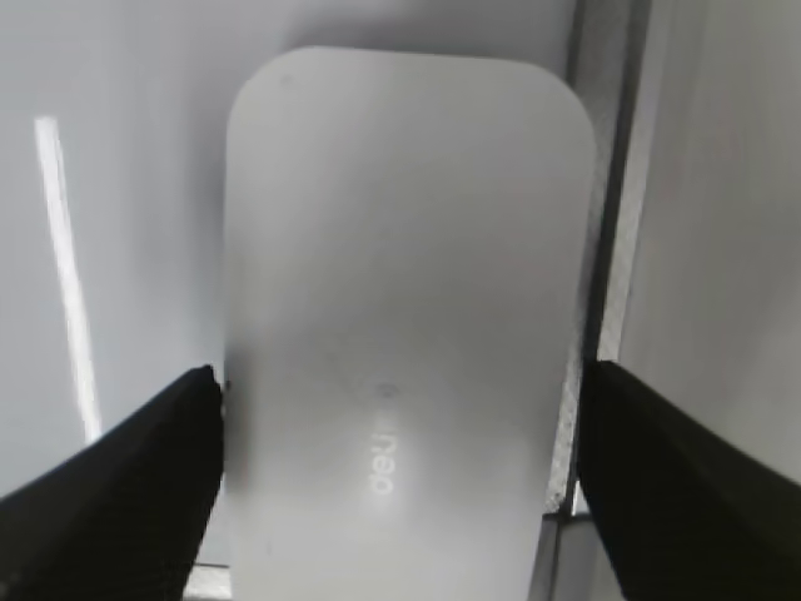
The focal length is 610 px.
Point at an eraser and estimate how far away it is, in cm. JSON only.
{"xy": [401, 326], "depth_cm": 11.3}
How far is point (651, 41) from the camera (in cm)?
12.7
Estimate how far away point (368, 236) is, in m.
0.11
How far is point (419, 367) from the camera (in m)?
0.12
